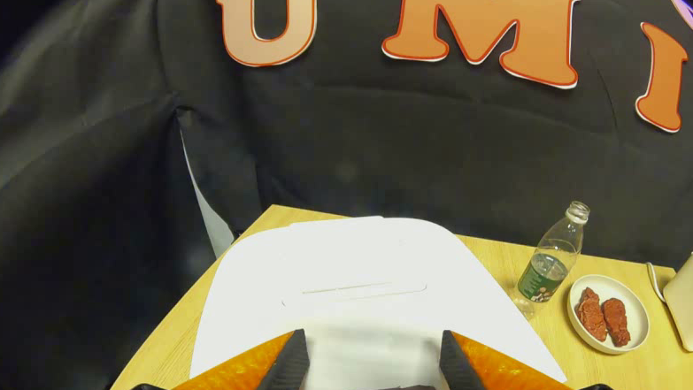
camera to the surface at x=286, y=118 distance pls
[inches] 25.4in
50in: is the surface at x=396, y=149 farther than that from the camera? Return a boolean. false
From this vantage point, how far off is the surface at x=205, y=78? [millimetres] 678mm
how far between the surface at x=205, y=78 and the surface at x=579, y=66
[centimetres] 89.0cm
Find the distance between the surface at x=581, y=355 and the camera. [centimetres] 24.7cm
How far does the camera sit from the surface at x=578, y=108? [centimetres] 37.3cm
